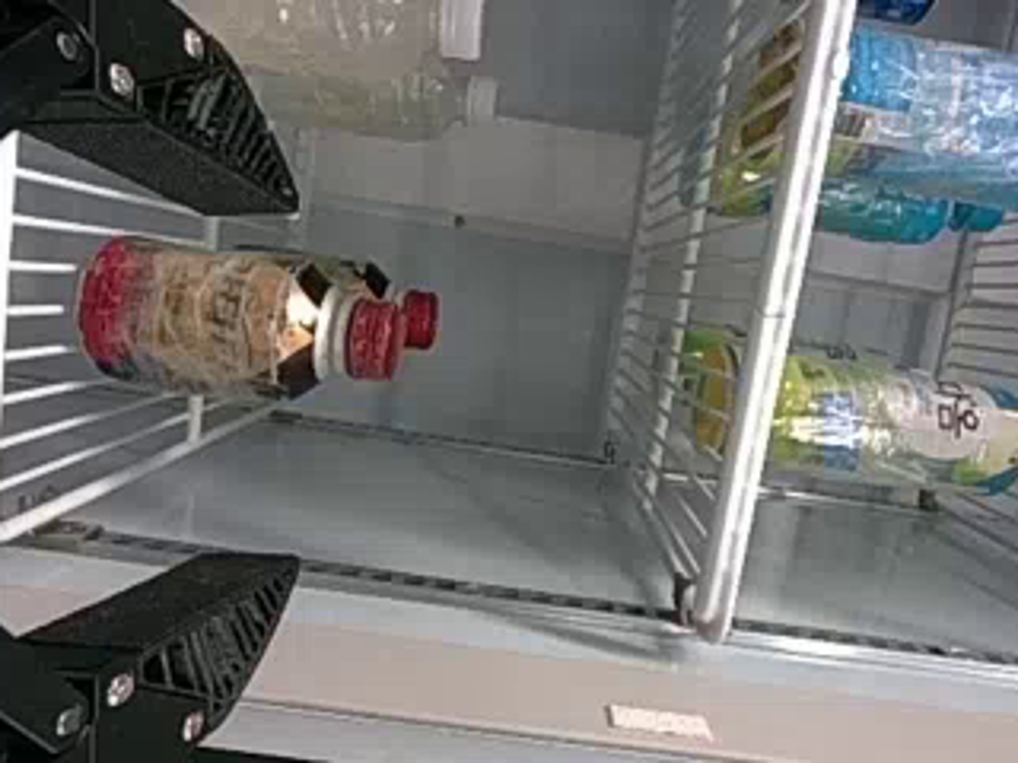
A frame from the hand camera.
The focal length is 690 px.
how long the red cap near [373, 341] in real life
The span of the red cap near [373, 341] along its longest direction is 36mm.
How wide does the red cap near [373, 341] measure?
The breadth of the red cap near [373, 341] is about 24mm.
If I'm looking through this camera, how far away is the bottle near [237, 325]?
The camera is separated from the bottle near [237, 325] by 292mm.
